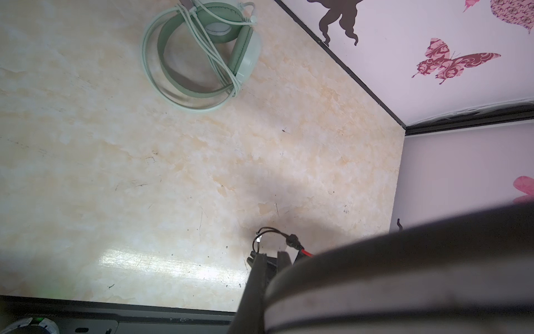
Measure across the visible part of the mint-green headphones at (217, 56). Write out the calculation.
True size ≈ 21.5 cm
Opposite edges: (141, 56), (259, 56)
Size in the image = 259 − 141 = 118 px
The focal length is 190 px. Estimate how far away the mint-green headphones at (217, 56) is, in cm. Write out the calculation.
Distance = focal length × true size / size in the image = 190 × 21.5 / 118 = 34.6 cm
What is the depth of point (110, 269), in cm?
31.3
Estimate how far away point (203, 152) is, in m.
0.393
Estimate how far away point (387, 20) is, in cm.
50.6
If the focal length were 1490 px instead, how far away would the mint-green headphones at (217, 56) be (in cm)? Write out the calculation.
Distance = focal length × true size / size in the image = 1490 × 21.5 / 118 = 271.5 cm
